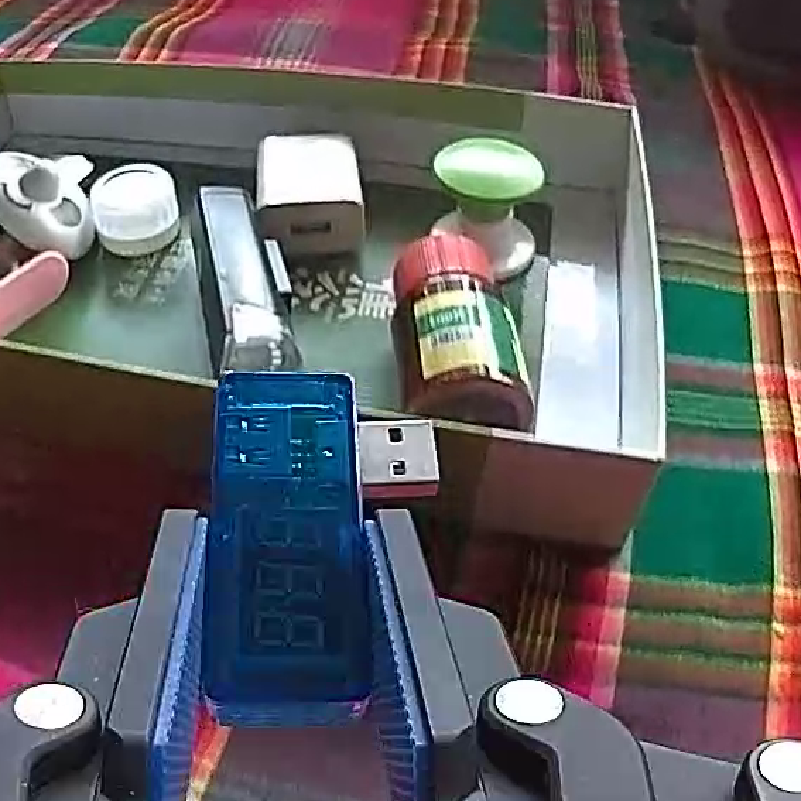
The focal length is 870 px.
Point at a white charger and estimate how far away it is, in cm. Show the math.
Position in the image: (308, 205)
Edges: (256, 196), (363, 196)
Size in the image = 363 − 256 = 107 px
Real size ≈ 3.2 cm
Depth = focal length × real size ÷ size in the image = 870 × 3.2 ÷ 107 = 26.0 cm
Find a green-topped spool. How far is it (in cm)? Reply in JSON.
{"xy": [488, 188], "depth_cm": 24.0}
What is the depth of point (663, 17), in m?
0.416
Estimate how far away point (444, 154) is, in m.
0.253
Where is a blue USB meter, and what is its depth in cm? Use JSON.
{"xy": [286, 543], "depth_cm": 11.8}
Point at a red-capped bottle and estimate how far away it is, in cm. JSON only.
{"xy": [461, 346], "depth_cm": 19.4}
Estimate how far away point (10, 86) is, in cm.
32.8
